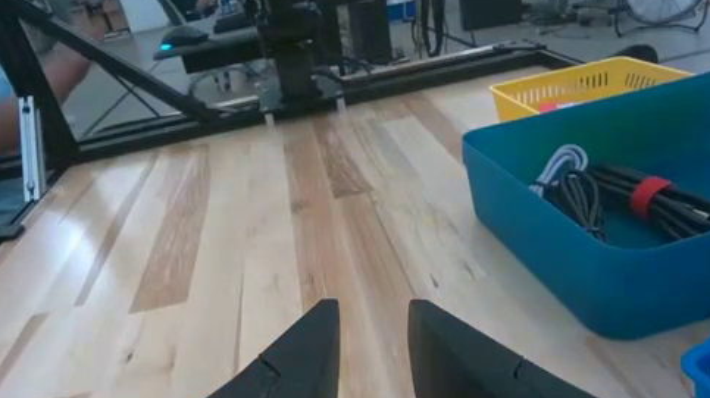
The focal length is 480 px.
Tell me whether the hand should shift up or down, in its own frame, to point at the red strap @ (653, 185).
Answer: down
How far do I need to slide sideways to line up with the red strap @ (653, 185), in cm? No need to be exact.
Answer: 22 cm to the right
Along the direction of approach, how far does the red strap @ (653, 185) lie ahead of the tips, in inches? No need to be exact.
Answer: approx. 9 in
